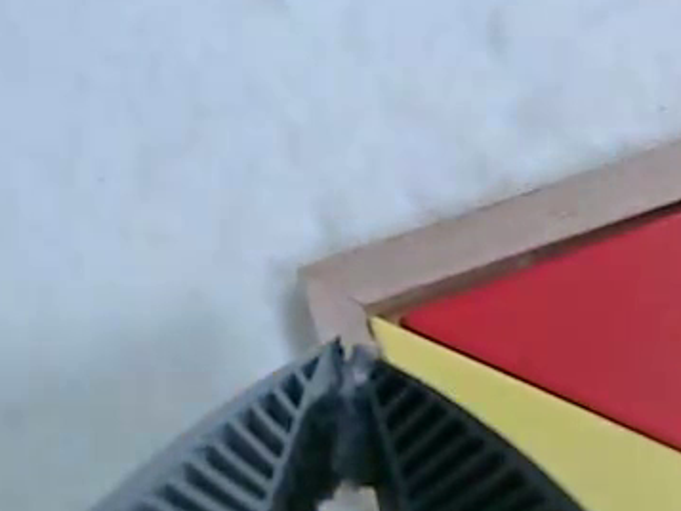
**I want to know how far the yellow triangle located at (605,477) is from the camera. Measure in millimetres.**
136

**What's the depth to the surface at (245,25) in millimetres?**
151

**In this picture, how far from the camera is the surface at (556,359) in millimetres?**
139

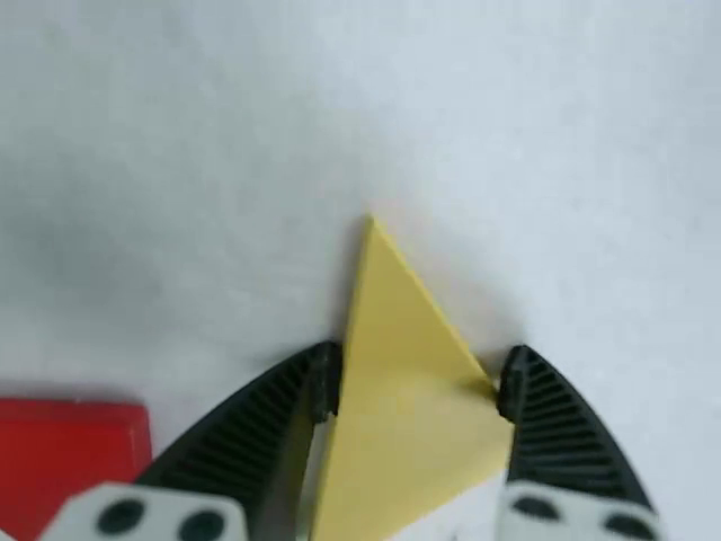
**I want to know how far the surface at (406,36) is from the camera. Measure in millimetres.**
97

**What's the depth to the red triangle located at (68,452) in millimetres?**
122

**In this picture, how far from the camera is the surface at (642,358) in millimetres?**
126

